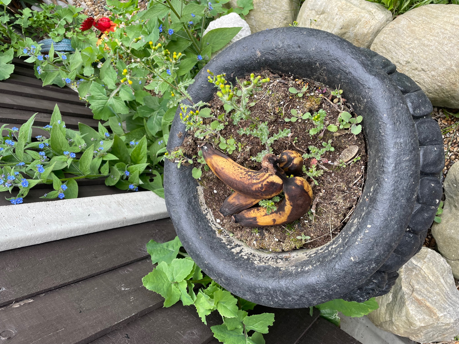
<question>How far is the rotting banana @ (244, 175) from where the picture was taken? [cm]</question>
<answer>66.9 cm</answer>
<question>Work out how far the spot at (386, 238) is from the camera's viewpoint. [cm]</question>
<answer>56.6 cm</answer>
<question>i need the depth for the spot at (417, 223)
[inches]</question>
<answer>24.2 in</answer>
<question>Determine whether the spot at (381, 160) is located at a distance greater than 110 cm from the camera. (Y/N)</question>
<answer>N</answer>
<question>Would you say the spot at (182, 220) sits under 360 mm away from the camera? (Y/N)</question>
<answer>N</answer>
